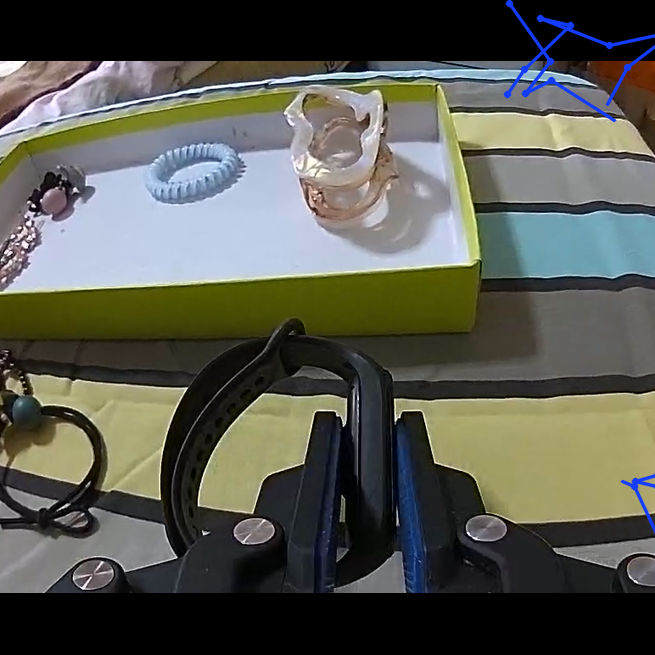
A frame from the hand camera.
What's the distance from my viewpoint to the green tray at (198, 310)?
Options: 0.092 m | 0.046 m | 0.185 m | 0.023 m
0.185 m
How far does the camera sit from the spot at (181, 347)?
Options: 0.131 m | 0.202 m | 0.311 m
0.202 m
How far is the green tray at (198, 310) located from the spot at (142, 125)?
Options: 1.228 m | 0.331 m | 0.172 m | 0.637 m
0.172 m
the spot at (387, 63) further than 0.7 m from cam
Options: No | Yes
Yes
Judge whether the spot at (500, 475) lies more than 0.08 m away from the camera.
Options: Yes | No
Yes
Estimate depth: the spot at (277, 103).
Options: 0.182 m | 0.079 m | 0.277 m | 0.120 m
0.277 m
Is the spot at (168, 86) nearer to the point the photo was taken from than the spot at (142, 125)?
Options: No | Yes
No
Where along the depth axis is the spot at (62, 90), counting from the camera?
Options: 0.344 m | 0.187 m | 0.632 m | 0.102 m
0.632 m
